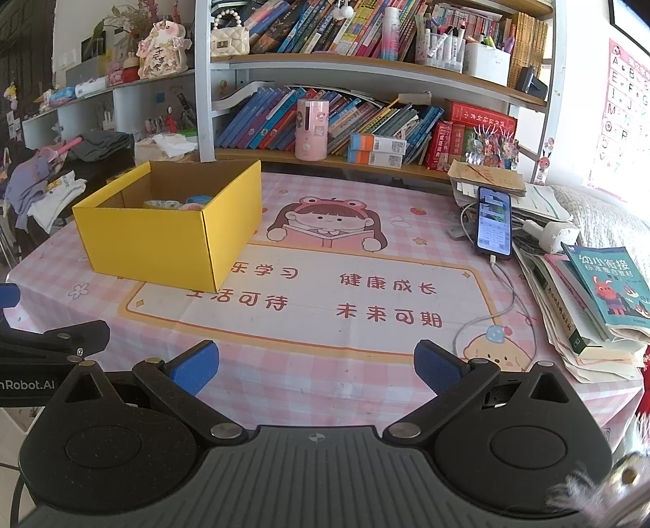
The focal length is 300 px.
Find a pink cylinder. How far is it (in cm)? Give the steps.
Pixel: (310, 130)
Endpoints: (295, 129), (328, 131)
Span in pixels = sqrt((328 - 295)^2 + (131 - 129)^2) = 33 px
Real span ≈ 8.3 cm
Distance = focal length * real span / span in pixels = 300 * 8.3 / 33 = 75.5 cm
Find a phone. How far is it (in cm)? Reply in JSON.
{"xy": [493, 221], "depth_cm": 50.0}
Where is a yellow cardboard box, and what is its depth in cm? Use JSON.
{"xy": [162, 239], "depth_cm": 34.0}
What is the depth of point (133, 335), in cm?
31.9
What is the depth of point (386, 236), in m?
0.526
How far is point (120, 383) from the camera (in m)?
0.066
